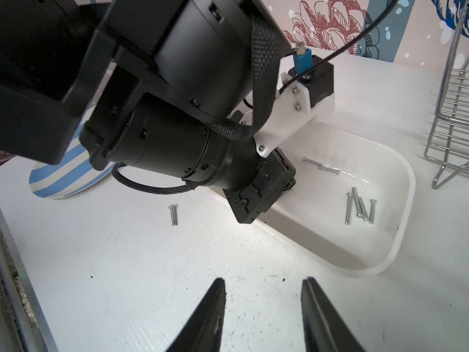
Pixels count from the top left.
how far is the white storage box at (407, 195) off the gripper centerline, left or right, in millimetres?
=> Roughly 152 millimetres to the right for the white storage box at (407, 195).
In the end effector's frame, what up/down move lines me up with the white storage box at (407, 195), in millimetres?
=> For the arm to point straight at the white storage box at (407, 195), its up/down shift in the gripper frame is 24 millimetres down.
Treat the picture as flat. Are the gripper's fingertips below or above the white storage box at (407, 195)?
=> The gripper's fingertips appear below the white storage box at (407, 195) in the picture.
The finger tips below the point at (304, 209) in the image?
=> Yes.
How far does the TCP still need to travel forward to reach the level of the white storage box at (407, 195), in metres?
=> 0.116 metres ahead.
